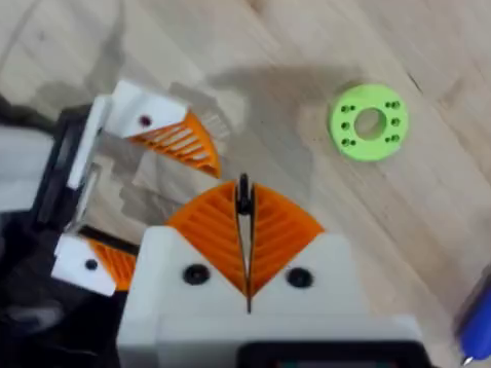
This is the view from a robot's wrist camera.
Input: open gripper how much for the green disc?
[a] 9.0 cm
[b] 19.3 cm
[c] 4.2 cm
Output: [a] 9.0 cm
